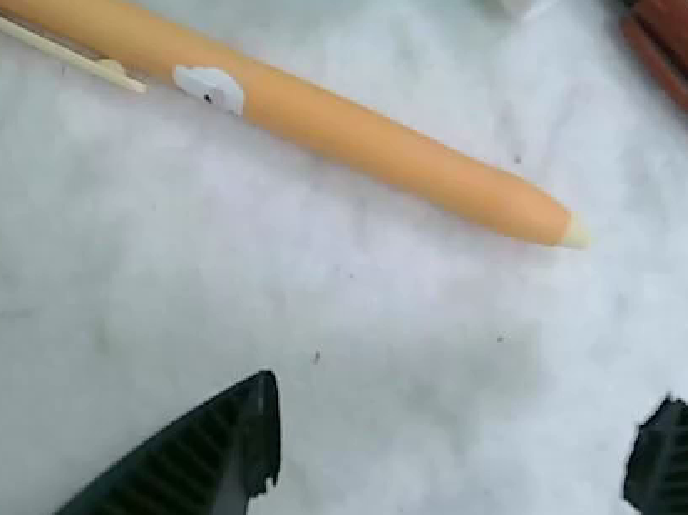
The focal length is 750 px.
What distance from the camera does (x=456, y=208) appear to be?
14.0 centimetres

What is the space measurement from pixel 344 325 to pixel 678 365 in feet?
0.207

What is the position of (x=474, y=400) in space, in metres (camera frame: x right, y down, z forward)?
(0.024, 0.026, 0.139)

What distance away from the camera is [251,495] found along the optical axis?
4.66 inches

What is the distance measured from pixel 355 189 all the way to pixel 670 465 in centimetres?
7.2

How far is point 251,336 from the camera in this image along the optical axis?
0.139m

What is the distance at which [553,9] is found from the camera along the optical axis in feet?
0.495

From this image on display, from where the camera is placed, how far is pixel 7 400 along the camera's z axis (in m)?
0.135

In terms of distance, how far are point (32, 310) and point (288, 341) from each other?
47 mm

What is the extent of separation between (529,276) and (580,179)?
0.070ft

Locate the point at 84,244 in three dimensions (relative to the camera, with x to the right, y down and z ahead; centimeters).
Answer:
(-4.8, -0.2, 14.0)

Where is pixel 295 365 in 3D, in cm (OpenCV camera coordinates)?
(-0.9, 2.0, 13.8)

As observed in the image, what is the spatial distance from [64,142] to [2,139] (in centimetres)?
1.1

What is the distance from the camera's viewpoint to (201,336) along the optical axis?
0.138 m

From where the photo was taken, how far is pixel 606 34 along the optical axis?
150 millimetres

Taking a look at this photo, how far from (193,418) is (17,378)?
4.4 centimetres

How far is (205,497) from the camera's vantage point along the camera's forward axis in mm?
98

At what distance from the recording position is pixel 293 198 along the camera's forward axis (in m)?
0.143
